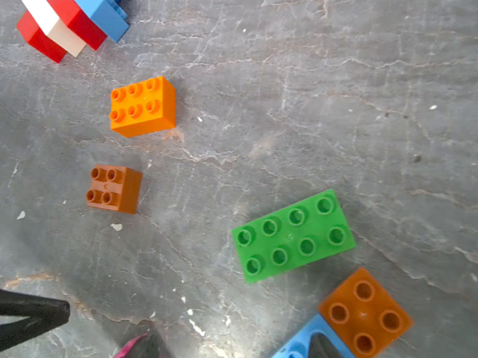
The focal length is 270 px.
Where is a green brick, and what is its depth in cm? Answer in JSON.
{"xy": [302, 233], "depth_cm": 15.3}
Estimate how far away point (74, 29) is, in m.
0.241
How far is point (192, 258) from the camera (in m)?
0.194
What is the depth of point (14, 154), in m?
0.281
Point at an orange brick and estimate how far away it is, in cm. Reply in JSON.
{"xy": [370, 321], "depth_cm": 13.5}
